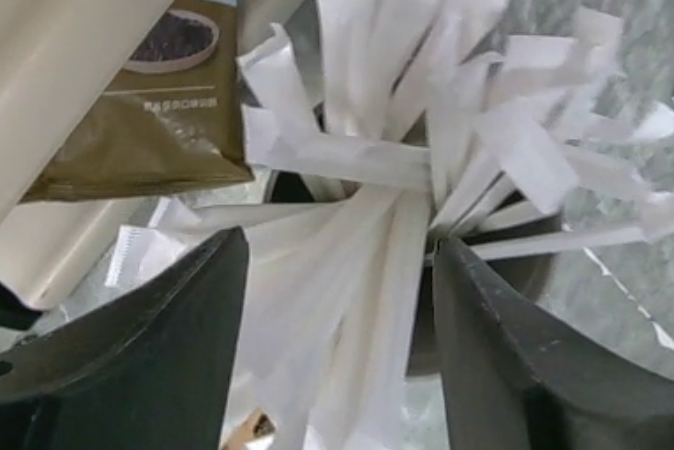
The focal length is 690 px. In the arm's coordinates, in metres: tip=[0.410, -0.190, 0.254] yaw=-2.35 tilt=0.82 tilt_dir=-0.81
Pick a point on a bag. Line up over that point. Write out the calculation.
Bag: at (163, 133)
Where the gripper would land: (342, 207)
Error right in the image ≈ -0.088 m
Error up in the image ≈ 0.022 m
Image right, in the arm's axes = (cos(yaw), sin(yaw)) = (cos(-2.35), sin(-2.35)) = (-0.703, -0.711)
Image up, in the arm's axes = (-sin(yaw), cos(yaw)) = (0.711, -0.703)
Move = error right * image right + error up * image up = -0.088 * (-0.703, -0.711) + 0.022 * (0.711, -0.703) = (0.078, 0.047) m
New position = tip + move = (0.410, -0.190) + (0.078, 0.047) = (0.488, -0.143) m
Length of the move = sqrt(0.078^2 + 0.047^2) = 0.091 m
Lined up before the move (within 0.02 m)? 0.091 >= 0.02, so no
